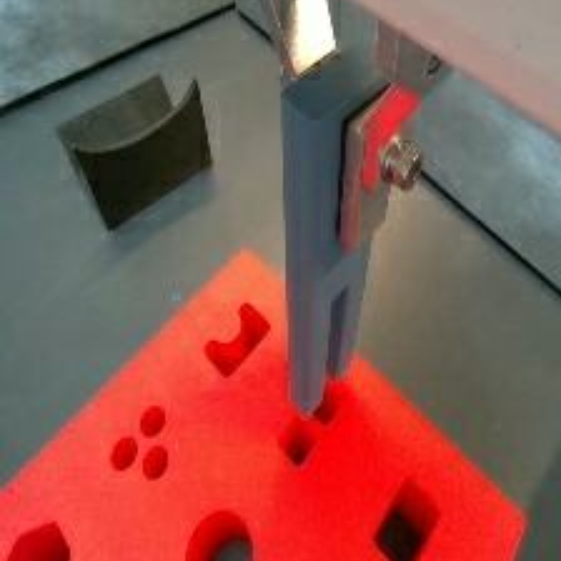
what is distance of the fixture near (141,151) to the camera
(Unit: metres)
Roughly 0.367 m
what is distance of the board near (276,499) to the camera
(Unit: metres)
Roughly 0.218 m
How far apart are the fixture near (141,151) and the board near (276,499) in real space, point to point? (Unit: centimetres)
Roughly 27.5 cm
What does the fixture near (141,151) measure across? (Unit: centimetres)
Roughly 12.2 cm
